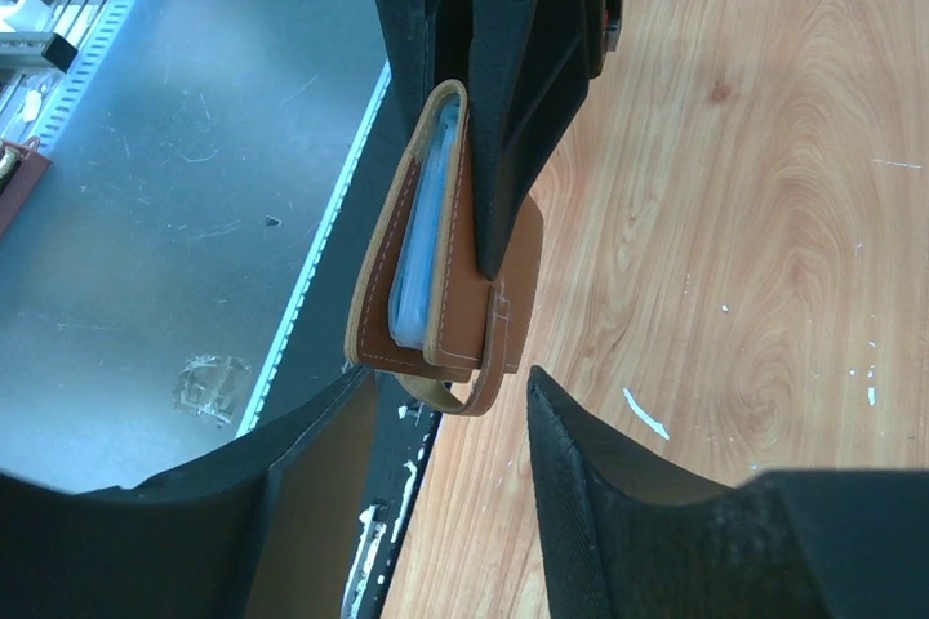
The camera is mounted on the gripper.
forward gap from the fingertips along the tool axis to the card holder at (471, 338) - 17 millimeters.
